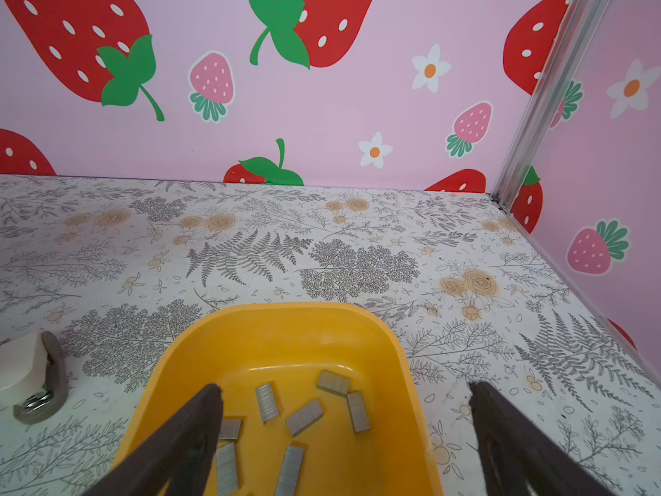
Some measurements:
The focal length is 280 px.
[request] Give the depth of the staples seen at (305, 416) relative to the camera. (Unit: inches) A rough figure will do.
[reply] Approximately 9in.
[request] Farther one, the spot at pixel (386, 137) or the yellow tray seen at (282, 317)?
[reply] the spot at pixel (386, 137)
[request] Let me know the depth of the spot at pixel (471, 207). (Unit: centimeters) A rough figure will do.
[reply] 48cm, roughly.
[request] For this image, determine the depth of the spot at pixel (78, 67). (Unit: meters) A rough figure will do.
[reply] Estimated at 0.43m.
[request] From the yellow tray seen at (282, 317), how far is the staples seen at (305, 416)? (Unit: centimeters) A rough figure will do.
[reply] 7cm
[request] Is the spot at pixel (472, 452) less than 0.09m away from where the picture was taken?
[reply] No.
